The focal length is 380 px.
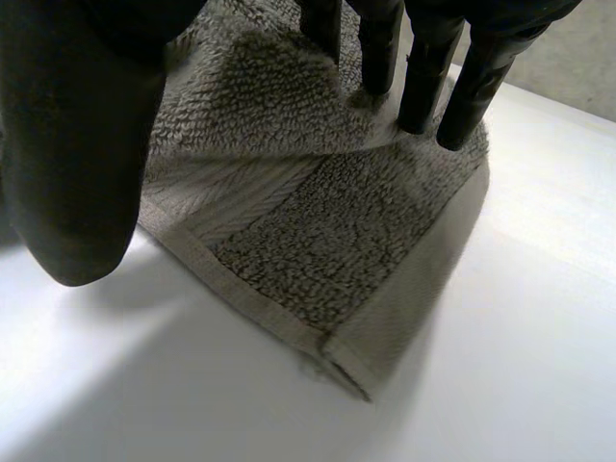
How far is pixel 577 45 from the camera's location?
561 mm

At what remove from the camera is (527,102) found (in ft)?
1.737

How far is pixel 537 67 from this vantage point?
59.4 centimetres

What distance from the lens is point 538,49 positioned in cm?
58.3

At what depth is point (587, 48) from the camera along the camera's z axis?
557 mm

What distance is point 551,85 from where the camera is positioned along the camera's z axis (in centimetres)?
59.6

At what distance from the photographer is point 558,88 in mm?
594

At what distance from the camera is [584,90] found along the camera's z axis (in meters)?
0.580
